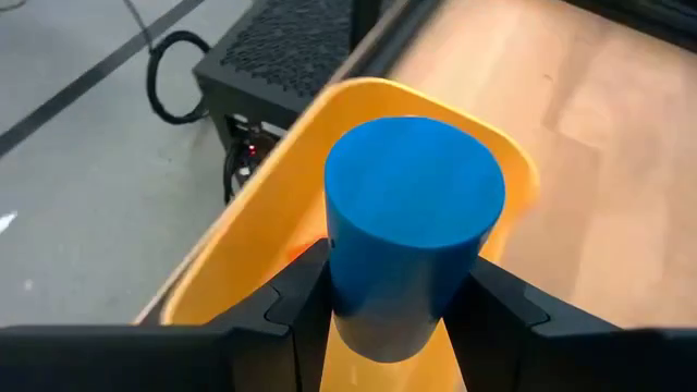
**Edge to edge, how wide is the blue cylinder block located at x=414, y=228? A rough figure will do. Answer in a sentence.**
In reality, the blue cylinder block located at x=414, y=228 is 3 centimeters wide.

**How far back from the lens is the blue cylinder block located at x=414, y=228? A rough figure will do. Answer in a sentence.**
Along the camera's viewing axis, the blue cylinder block located at x=414, y=228 is 5 centimeters out.

